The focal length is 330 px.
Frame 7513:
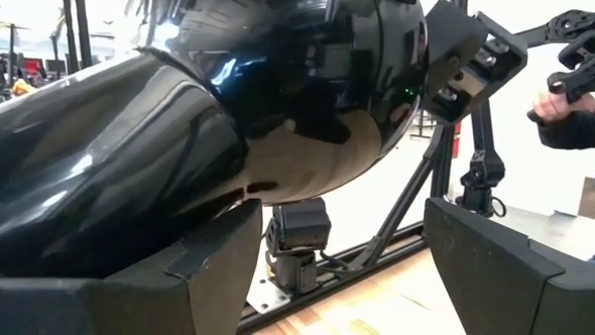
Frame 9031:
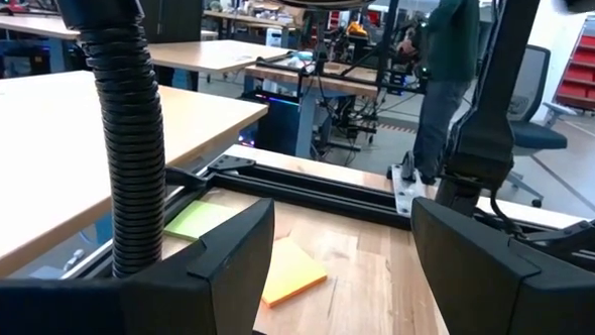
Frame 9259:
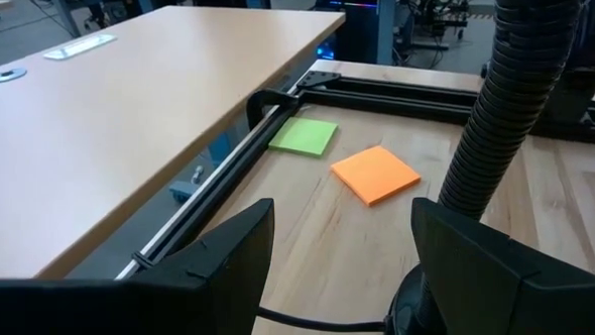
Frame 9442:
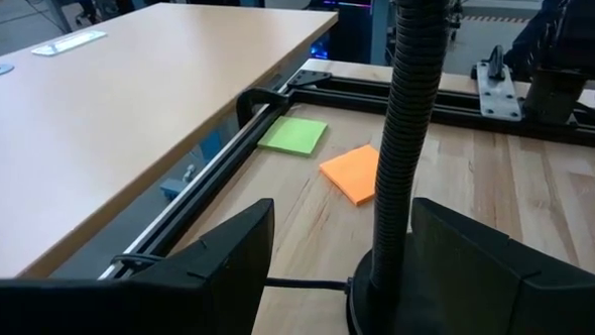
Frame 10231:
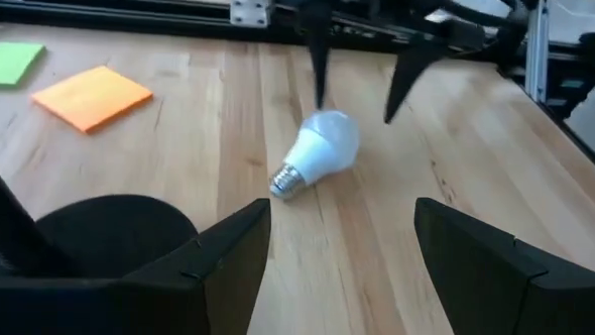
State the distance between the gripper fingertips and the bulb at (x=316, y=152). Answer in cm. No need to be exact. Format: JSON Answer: {"result_cm": 17}
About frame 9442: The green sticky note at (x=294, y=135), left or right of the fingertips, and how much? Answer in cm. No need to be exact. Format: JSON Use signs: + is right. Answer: {"right_cm": -4}
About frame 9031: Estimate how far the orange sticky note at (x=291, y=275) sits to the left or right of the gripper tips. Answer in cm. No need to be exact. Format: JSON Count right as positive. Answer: {"right_cm": -4}
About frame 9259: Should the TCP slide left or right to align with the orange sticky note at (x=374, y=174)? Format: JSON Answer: {"result": "right"}
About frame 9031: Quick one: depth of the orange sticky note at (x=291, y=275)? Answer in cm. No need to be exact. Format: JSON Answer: {"result_cm": 34}
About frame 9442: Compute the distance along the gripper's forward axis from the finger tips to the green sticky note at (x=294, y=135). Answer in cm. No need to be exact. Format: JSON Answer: {"result_cm": 34}
